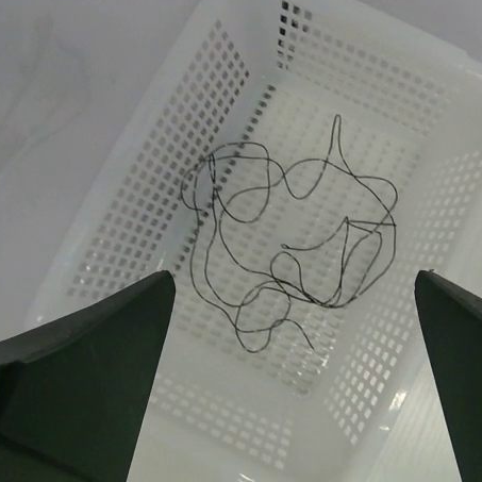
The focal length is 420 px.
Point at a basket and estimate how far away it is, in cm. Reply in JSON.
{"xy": [277, 55], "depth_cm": 39.9}
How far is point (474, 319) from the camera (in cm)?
10.0
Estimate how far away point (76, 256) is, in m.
0.309
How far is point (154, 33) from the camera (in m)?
0.295
